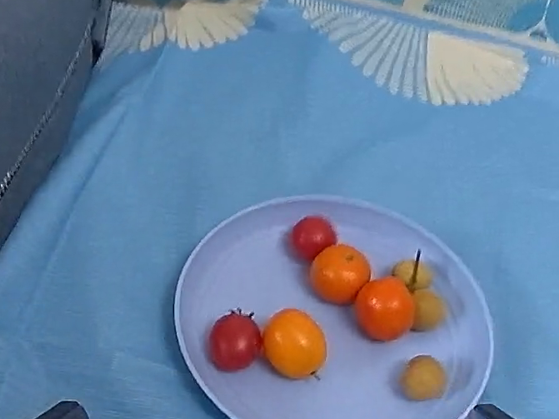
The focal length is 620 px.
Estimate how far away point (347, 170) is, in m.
0.484
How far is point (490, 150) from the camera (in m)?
0.522
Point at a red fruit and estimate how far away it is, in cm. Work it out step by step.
Position in the image: (236, 337)
Edges: (209, 355), (259, 327)
Apparent span = √((259 − 209)² + (355 − 327)²) = 57 px
Physical span ≈ 3.2 cm
Distance from the camera = focal length × physical span ÷ apparent span = 620 × 3.2 ÷ 57 = 34.8 cm
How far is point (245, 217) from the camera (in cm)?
40.7
